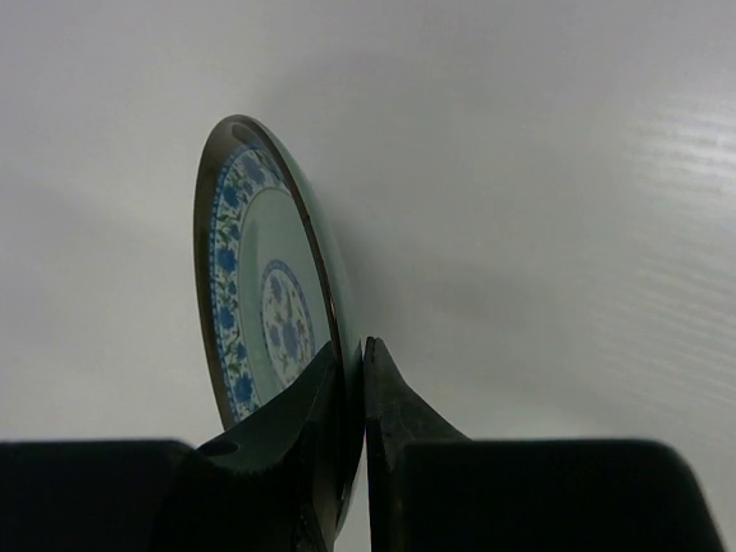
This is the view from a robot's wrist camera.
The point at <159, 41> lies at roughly 25.8 cm from the camera.
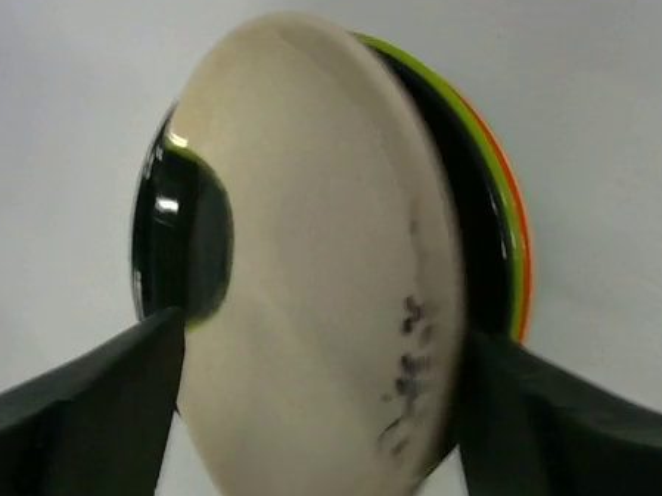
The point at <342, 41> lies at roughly 16.2 cm from the camera.
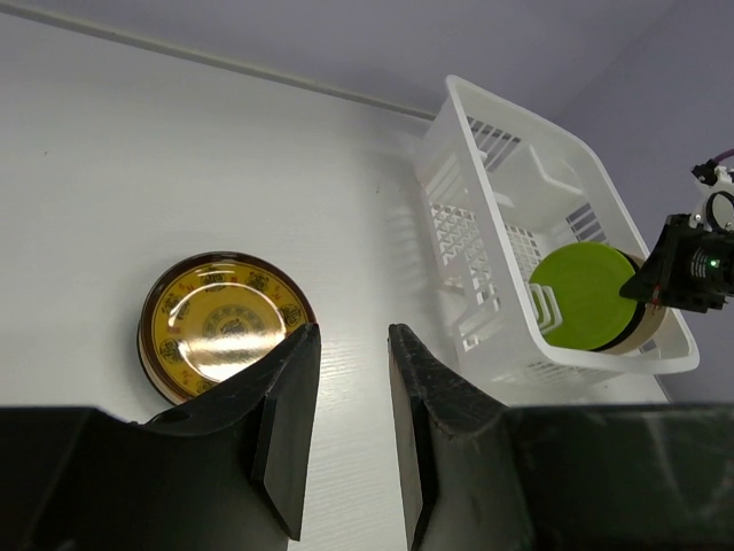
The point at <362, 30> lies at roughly 66.7 cm from the camera.
